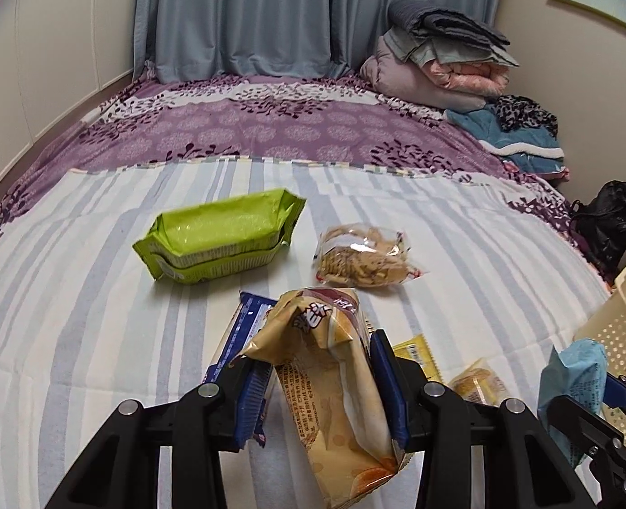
**Distance to point (122,135) exceeds distance to point (96,287) by how much in millimetres? Digits only.**
398

**What's the depth to point (180,147) in millimetres? Digits only.**
593

**What's the additional depth of point (184,154) compared with point (427,243) in millimetres? Digits only.**
230

**For this photo, is point (284,345) or point (217,67) closer to the camera?**
point (284,345)

